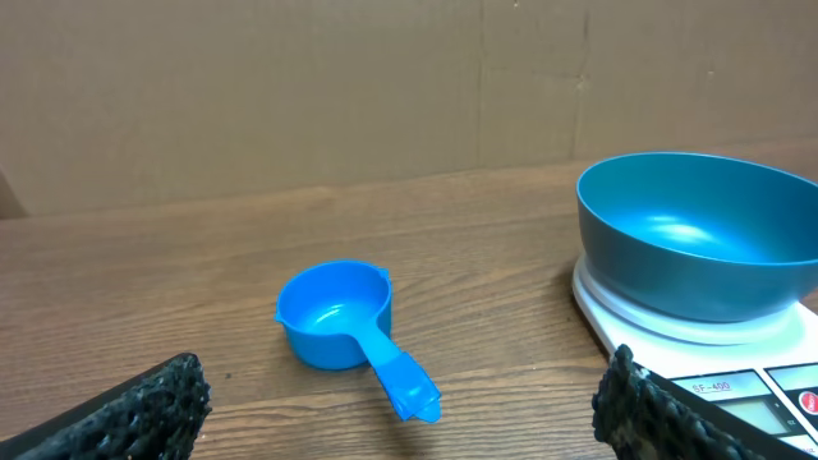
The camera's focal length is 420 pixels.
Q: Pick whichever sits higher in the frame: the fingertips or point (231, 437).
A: The fingertips.
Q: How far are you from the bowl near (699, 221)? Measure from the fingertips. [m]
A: 0.367 m.
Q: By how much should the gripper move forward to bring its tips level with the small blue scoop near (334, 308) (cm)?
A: 22.1 cm.
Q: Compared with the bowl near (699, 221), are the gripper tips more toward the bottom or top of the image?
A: Bottom.
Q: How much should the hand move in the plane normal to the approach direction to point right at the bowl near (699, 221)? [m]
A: 0.251 m right / 0.078 m down.
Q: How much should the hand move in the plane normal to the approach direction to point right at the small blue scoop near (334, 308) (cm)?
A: 6.6 cm left / 14.5 cm down.
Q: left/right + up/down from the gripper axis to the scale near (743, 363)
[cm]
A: 21.5 cm right / 12.1 cm down.
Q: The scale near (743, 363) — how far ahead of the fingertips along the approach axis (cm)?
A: 13.0 cm.
